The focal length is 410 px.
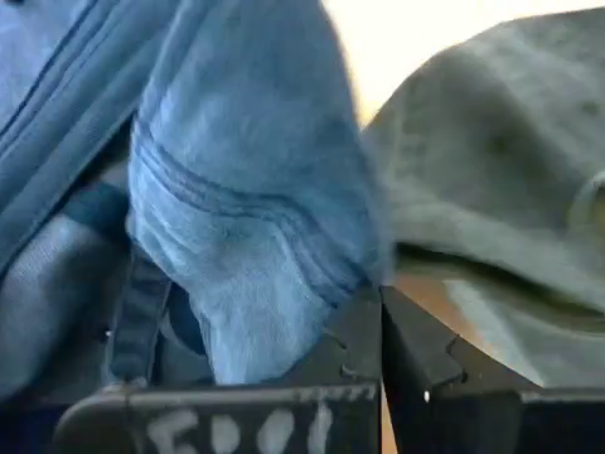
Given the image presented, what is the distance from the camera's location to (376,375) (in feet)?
0.20

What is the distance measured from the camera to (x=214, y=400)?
36 millimetres

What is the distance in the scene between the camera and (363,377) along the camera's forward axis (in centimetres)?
6.0

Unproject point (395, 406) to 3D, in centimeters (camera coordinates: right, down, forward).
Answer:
(1.9, 3.8, 8.3)

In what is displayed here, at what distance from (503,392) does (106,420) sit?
38 millimetres

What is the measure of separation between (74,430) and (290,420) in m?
0.02

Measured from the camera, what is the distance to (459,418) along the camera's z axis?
0.05 meters

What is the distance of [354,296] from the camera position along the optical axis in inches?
3.76

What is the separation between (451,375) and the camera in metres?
0.06

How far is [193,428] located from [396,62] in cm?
20.8

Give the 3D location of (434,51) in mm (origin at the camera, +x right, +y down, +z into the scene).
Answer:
(69, -92, 207)

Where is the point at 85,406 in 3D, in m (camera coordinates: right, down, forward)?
(-0.019, 0.016, 0.038)

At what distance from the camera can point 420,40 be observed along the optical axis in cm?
21.1

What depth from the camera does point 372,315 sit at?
0.08 meters

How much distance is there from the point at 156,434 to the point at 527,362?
141mm

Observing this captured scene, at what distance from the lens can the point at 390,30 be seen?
216mm
